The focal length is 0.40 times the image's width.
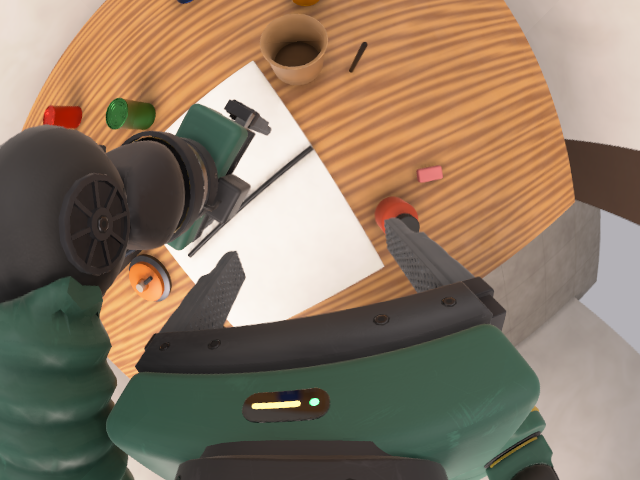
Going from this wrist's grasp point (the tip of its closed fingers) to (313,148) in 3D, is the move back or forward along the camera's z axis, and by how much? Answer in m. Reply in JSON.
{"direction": "forward", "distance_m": 0.225}

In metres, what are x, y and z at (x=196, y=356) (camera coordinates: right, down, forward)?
(-0.037, 0.035, 0.064)

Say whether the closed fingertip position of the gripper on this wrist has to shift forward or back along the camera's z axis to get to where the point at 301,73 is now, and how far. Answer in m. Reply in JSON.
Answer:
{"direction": "forward", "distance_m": 0.123}

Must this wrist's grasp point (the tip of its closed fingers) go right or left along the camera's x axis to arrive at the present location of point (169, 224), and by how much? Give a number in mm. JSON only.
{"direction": "left", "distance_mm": 62}

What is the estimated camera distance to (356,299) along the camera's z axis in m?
0.520

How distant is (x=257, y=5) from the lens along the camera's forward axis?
30.9 cm

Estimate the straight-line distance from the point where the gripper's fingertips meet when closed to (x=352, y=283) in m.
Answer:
0.335

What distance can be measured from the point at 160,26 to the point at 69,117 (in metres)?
0.280

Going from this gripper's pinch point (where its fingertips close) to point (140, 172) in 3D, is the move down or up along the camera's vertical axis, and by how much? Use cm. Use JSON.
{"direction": "up", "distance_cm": 3.4}

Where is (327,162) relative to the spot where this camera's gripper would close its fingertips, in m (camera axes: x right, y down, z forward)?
(0.019, -0.141, 0.236)

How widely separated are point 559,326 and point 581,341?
30.2 centimetres

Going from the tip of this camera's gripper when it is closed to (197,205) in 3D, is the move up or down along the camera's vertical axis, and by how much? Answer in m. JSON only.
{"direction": "up", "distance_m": 0.027}

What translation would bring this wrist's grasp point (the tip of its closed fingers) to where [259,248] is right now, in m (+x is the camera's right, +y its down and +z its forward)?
(-0.109, 0.009, 0.285)

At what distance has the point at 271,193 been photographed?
435mm

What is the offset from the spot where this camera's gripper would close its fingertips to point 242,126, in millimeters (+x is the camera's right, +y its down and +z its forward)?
(-53, -93, -12)

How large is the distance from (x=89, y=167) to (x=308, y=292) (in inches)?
18.76

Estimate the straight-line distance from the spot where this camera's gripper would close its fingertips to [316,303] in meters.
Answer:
0.355

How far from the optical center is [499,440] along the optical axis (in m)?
0.035

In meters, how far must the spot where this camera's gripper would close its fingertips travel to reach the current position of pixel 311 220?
0.273

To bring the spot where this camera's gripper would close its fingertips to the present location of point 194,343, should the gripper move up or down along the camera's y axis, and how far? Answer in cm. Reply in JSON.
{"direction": "down", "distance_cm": 2.6}
